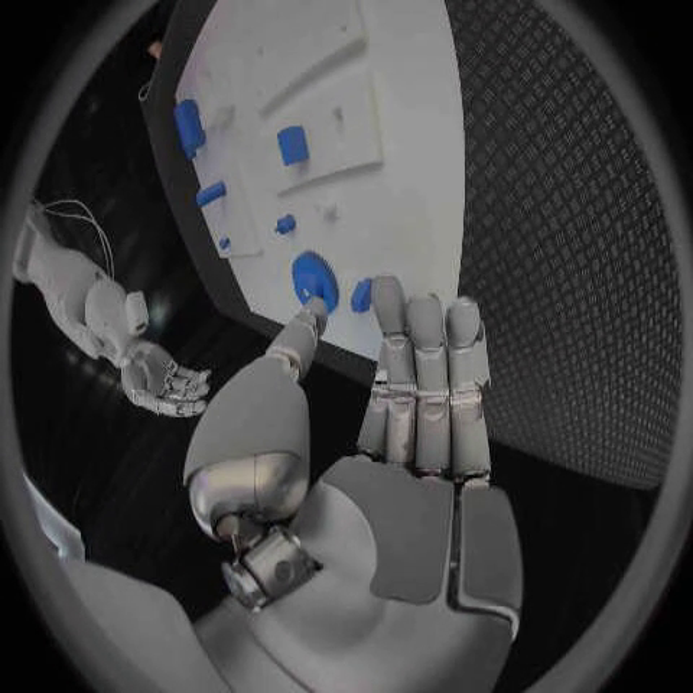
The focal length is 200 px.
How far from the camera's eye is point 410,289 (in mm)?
157

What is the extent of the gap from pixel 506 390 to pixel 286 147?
242mm

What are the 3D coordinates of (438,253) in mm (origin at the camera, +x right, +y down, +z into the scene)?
(62, -53, 126)

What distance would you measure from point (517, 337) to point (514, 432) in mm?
104

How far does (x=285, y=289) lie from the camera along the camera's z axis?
0.866ft

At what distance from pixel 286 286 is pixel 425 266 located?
187 mm

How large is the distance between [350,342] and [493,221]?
7.30 inches

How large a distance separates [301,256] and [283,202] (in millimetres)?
49

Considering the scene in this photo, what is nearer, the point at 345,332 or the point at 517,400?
the point at 517,400

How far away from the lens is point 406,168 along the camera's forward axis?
0.341 feet

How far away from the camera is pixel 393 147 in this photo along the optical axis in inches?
3.92

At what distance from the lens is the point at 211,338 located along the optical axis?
1151 millimetres

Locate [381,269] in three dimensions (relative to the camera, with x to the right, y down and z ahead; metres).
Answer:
(0.026, -0.053, 0.162)

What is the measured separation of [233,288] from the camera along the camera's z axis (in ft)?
1.325

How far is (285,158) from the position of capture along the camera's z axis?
11.3cm

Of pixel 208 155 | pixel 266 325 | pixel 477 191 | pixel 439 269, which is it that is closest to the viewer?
pixel 477 191

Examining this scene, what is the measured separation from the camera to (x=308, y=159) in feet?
0.409

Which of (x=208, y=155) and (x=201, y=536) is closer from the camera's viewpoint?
(x=208, y=155)

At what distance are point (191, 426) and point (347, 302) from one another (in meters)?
0.983

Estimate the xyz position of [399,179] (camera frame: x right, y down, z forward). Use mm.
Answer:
(32, -89, 111)

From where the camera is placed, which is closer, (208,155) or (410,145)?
(410,145)

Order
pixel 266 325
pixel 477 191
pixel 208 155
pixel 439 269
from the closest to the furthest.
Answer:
pixel 477 191, pixel 439 269, pixel 208 155, pixel 266 325

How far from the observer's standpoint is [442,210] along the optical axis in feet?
0.352
